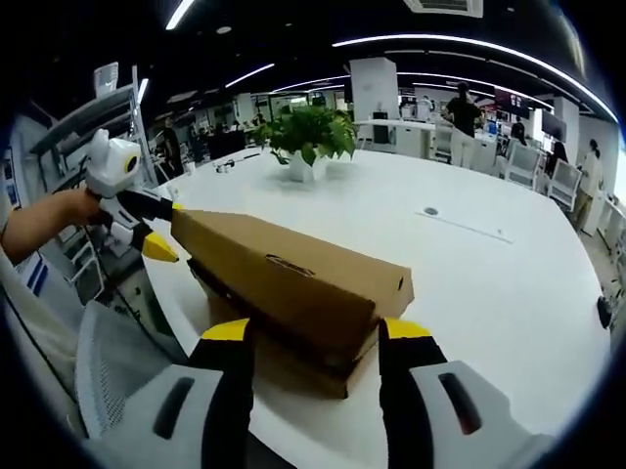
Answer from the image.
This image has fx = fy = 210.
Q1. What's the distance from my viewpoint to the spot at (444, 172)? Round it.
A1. 29 in

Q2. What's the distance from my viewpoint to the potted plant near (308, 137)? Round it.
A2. 25 in

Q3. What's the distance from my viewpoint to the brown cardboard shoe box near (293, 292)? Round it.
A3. 5 in

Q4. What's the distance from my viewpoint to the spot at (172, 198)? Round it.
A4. 32 in

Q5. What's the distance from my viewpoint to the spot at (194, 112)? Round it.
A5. 190 in

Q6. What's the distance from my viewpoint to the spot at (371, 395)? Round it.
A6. 7 in

